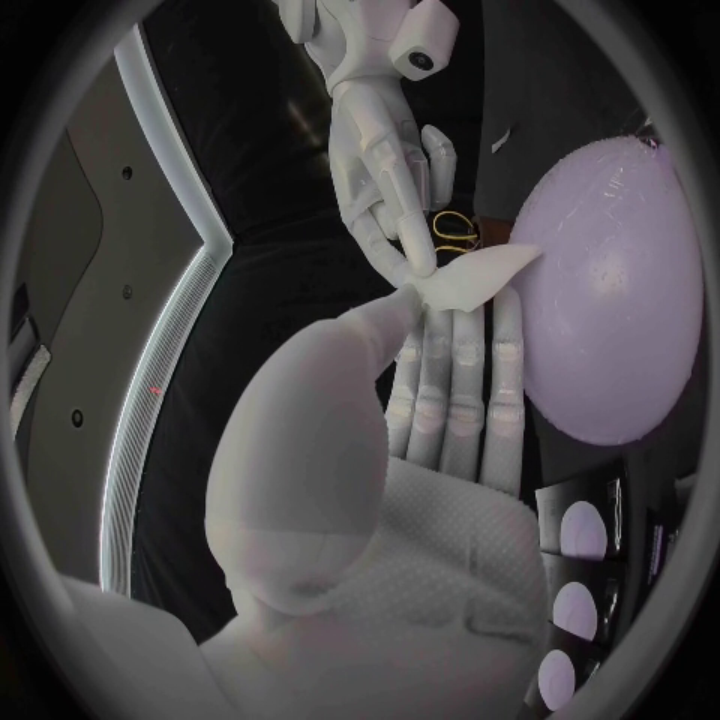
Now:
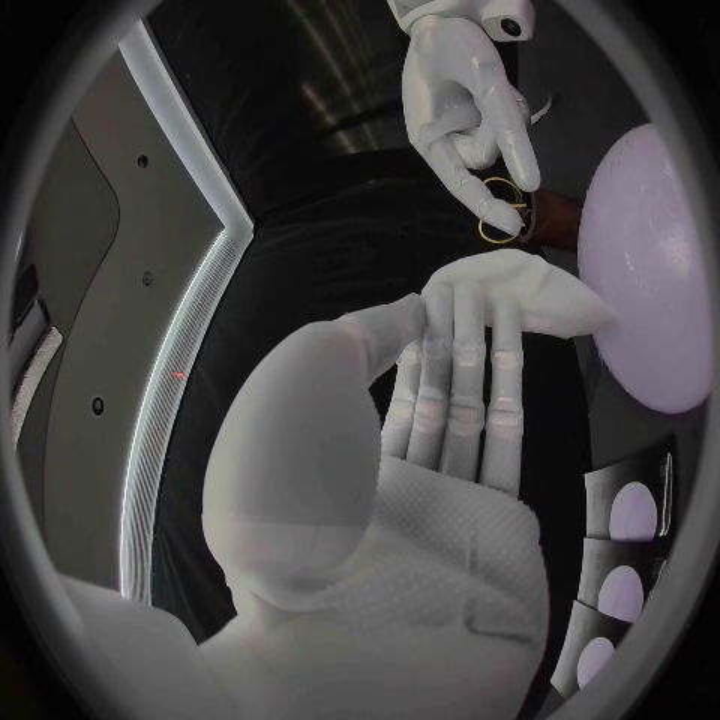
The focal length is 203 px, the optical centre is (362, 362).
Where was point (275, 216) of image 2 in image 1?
[254, 234]
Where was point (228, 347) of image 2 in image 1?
[205, 364]
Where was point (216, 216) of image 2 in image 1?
[197, 232]
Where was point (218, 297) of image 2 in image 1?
[196, 313]
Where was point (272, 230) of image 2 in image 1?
[251, 248]
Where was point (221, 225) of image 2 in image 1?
[201, 241]
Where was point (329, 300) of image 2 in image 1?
[301, 322]
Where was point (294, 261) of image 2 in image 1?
[270, 281]
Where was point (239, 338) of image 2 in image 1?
[215, 355]
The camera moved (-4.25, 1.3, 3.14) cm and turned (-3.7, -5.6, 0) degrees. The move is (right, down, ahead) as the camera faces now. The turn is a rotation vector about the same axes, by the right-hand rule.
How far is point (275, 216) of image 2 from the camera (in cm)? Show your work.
In image 1: (254, 234)
Lens distortion: too large to triangulate
Estimated depth ~ 137.6 cm
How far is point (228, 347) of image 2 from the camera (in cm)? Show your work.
In image 1: (205, 364)
Lens distortion: too large to triangulate
Estimated depth ~ 103.2 cm
